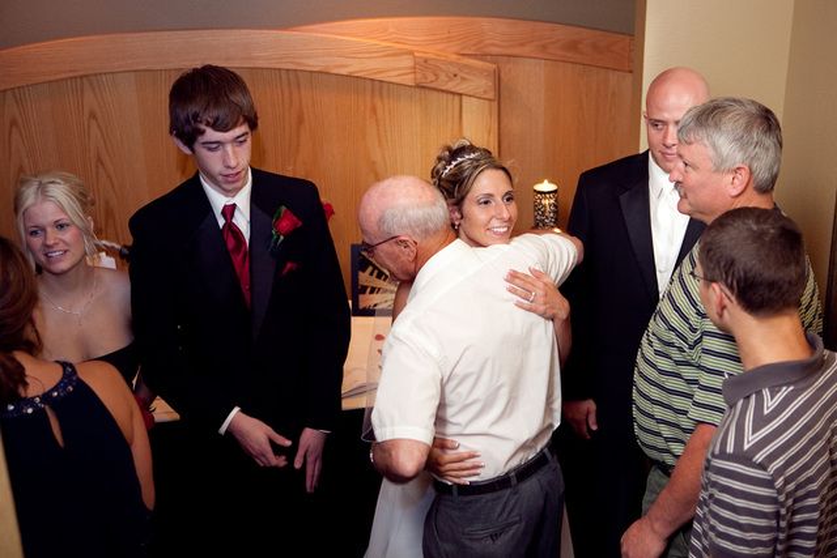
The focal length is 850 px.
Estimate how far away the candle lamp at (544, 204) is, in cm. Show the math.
Edges: (545, 179), (546, 228)
Actual span ≈ 19.7 cm
Apparent span = √((546 - 545)² + (228 - 179)²) = 49 px
Distance from the camera = focal length · actual span / apparent span = 850 · 19.7 / 49 = 341.7 cm
